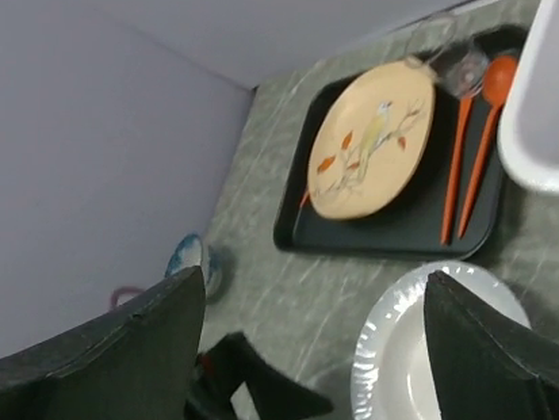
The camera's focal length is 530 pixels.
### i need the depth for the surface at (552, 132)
27.2 cm

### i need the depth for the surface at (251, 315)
73.1 cm

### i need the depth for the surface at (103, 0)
85.3 cm

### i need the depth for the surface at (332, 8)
69.3 cm

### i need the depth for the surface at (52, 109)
84.6 cm

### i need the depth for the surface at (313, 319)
61.8 cm

